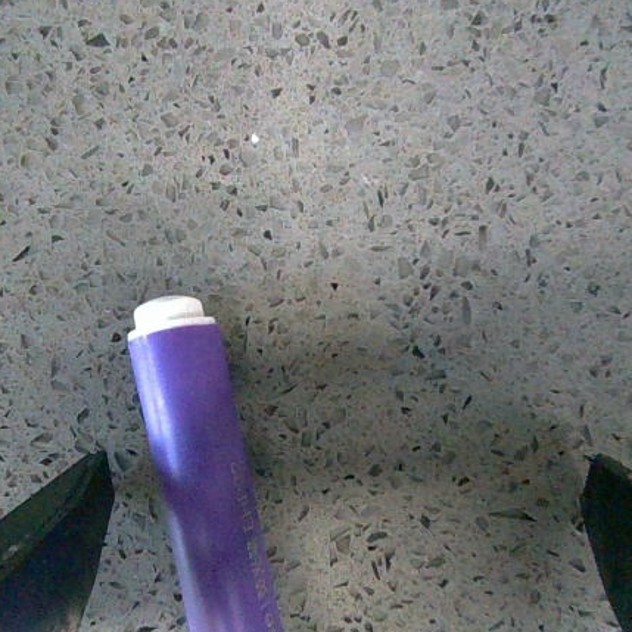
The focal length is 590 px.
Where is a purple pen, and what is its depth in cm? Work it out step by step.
Pixel: (177, 346)
Edge pixels: (166, 511), (253, 492)
Size in the image = √((253 - 166)² + (511 - 492)²) = 89 px
Actual size ≈ 1.4 cm
Depth = focal length × actual size / size in the image = 590 × 1.4 / 89 = 9.3 cm
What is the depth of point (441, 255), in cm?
10.6
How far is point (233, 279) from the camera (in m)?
0.107
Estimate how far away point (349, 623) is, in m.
0.103
